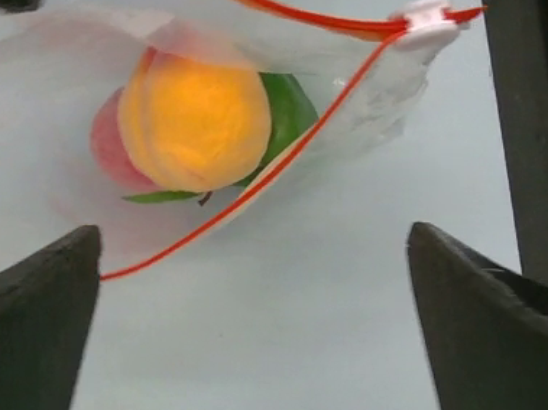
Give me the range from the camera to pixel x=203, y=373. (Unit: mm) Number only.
405
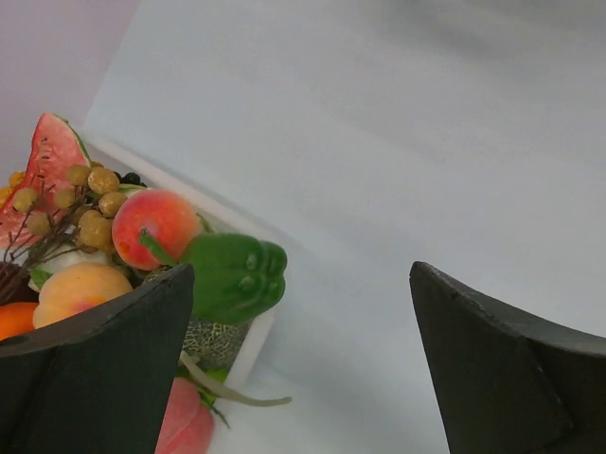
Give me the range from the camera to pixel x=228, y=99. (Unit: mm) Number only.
477
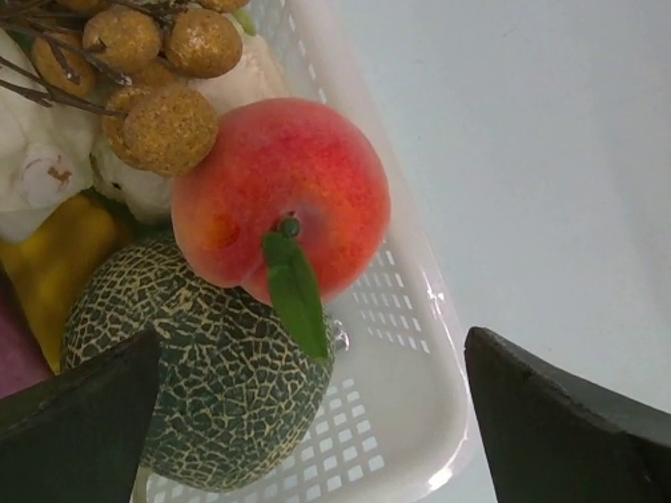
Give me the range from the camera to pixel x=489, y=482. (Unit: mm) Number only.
321
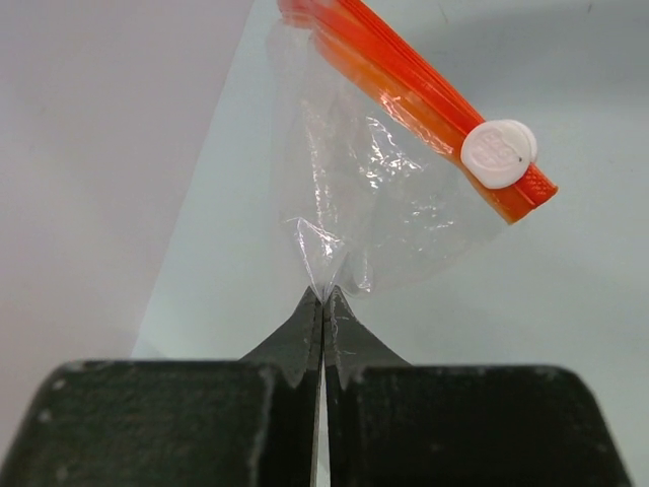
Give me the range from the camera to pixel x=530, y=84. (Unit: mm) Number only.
345
